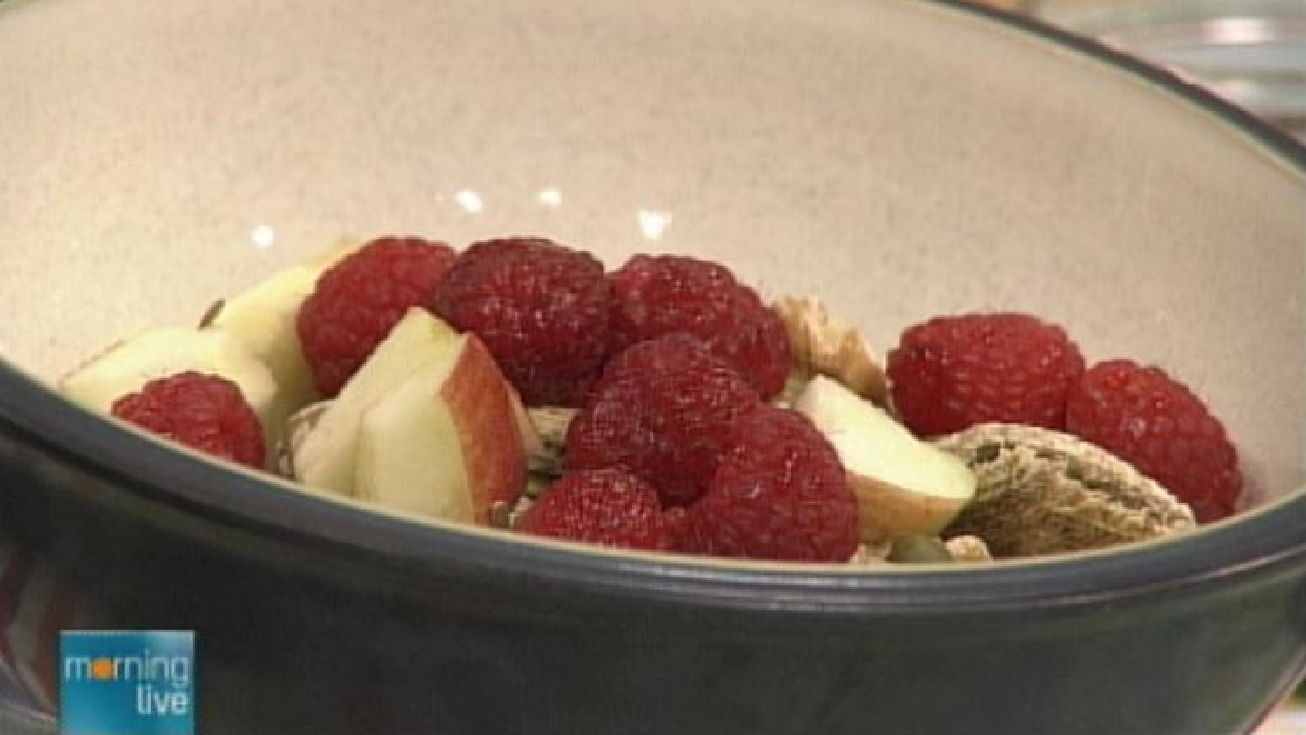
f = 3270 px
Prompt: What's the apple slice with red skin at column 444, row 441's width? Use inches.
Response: About 0.8 inches

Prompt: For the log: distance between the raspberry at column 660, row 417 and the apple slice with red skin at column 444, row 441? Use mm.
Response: About 25 millimetres

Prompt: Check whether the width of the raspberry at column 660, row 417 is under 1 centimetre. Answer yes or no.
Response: No

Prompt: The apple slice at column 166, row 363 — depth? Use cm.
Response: About 40.5 centimetres

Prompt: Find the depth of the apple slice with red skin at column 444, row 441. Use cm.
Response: About 37.0 centimetres

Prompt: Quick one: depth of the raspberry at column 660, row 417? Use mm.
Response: About 373 millimetres

